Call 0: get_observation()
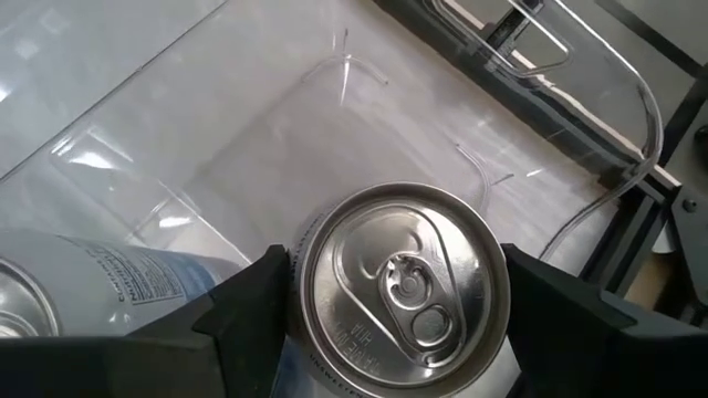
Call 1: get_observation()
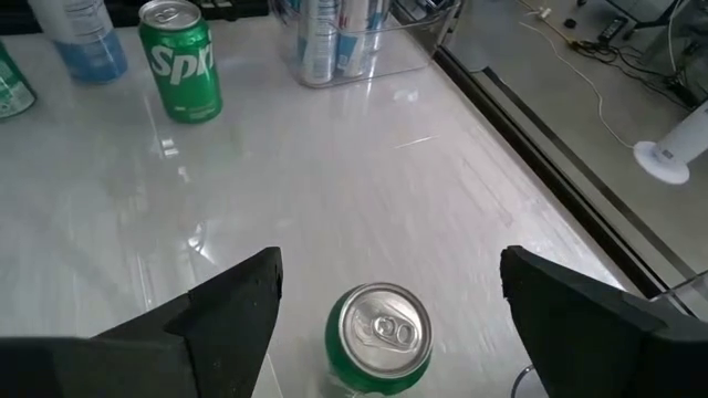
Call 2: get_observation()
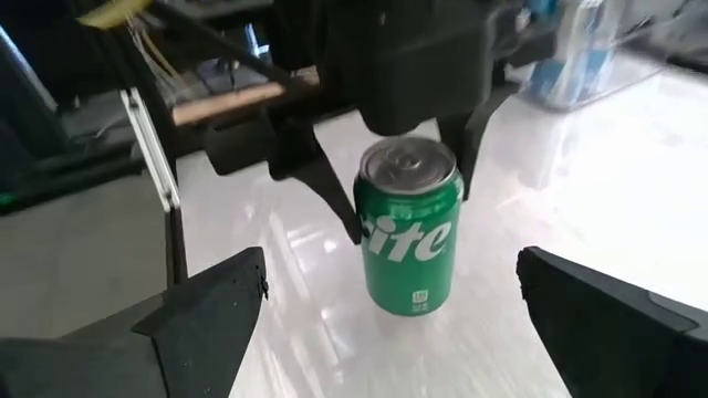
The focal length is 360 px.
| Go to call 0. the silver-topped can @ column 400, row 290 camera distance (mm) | 86 |
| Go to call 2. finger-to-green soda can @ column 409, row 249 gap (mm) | 98 |
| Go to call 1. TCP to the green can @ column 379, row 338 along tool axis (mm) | 64 |
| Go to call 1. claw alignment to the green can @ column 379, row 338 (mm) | left by 0; down by 87 |
